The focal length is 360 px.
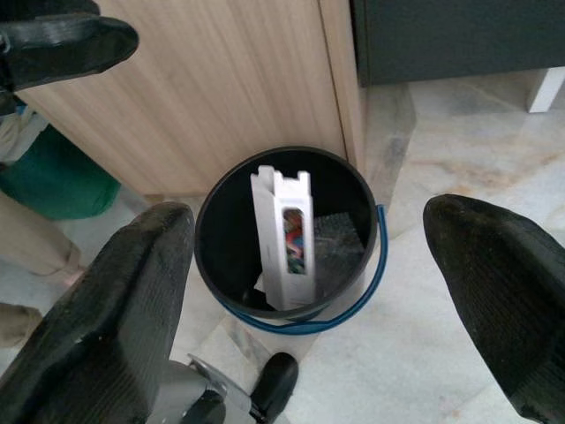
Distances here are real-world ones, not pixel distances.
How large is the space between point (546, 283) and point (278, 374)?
66.0 centimetres

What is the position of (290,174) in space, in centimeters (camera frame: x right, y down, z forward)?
(2.0, -6.1, 65.0)

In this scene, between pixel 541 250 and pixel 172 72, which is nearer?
pixel 541 250

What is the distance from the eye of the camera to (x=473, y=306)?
0.261ft

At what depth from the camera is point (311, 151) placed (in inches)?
23.02

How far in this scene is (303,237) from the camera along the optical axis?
0.567 metres

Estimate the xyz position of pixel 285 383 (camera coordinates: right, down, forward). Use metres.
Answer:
(0.011, 0.316, 0.646)

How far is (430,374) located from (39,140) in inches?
40.14

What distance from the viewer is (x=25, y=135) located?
89.7cm

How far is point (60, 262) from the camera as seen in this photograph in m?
0.757

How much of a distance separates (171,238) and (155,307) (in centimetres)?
1.5

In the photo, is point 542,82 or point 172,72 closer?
point 172,72

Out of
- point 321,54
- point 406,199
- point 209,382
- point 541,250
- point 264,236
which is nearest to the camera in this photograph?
point 541,250

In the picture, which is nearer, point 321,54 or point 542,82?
point 321,54

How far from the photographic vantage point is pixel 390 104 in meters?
0.926

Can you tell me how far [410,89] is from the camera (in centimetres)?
92.8

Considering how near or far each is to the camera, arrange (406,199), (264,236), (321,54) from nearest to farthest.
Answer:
(321,54)
(264,236)
(406,199)

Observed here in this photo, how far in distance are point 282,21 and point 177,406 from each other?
438 millimetres

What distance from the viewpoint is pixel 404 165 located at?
0.844 metres

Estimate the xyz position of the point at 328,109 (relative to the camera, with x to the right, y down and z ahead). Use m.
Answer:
(0.078, -0.158, 0.570)

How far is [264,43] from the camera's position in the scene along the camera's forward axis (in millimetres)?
473

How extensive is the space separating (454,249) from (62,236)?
2.735 feet

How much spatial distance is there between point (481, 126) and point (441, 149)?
0.354ft
